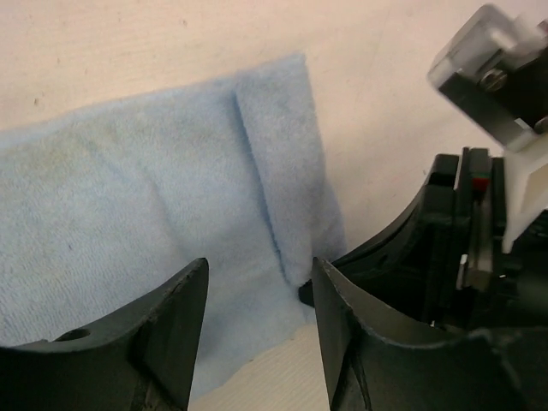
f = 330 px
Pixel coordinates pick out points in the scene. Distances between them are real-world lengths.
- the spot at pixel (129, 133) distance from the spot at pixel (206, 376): 15.4 cm
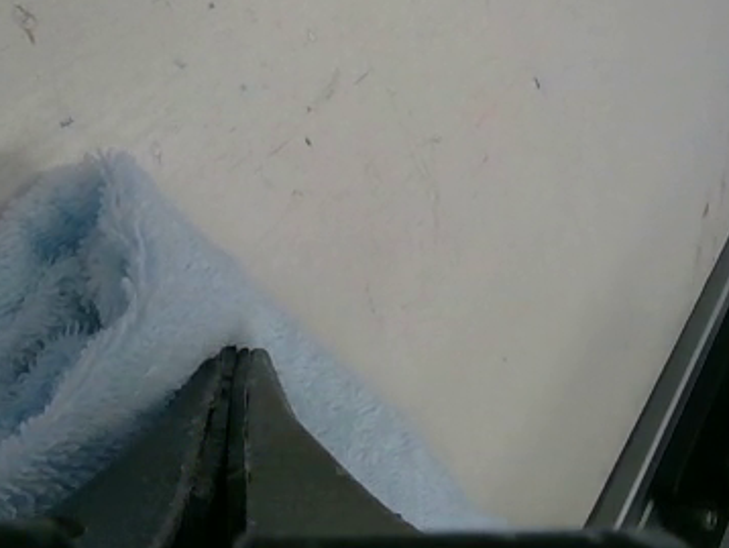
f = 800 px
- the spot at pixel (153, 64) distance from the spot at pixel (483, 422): 16.4 cm
